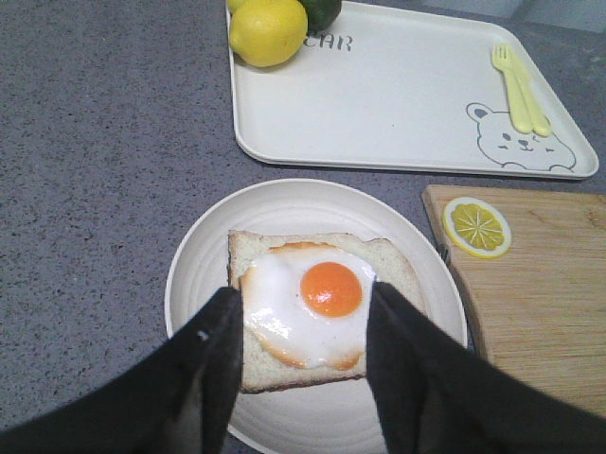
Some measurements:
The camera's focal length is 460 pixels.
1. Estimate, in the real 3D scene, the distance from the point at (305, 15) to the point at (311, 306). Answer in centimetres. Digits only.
29.5
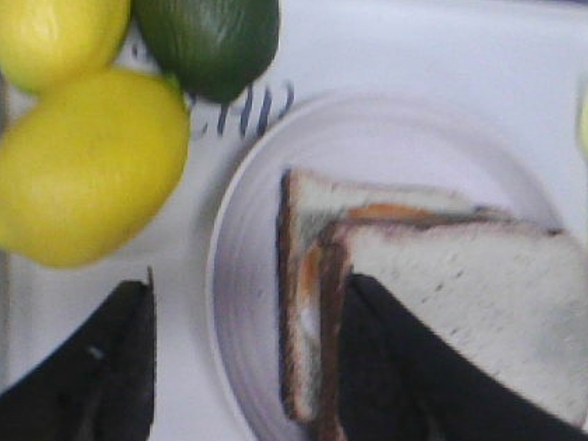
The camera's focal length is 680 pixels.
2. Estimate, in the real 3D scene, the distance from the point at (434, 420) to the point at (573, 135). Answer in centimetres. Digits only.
37.5
